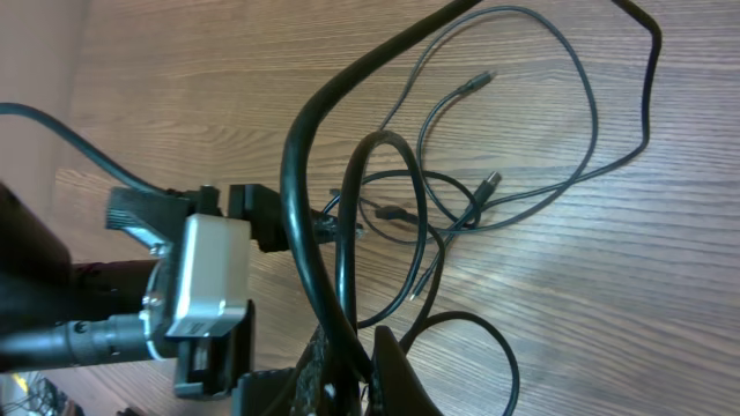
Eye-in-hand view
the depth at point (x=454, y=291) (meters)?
0.394 meters
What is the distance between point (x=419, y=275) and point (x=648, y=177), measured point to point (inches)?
9.1 inches
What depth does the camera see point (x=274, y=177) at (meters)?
0.522 meters
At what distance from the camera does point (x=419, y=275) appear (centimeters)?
41.3 centimeters
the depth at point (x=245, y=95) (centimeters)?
56.5 centimeters
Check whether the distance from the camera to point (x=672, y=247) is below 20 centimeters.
no
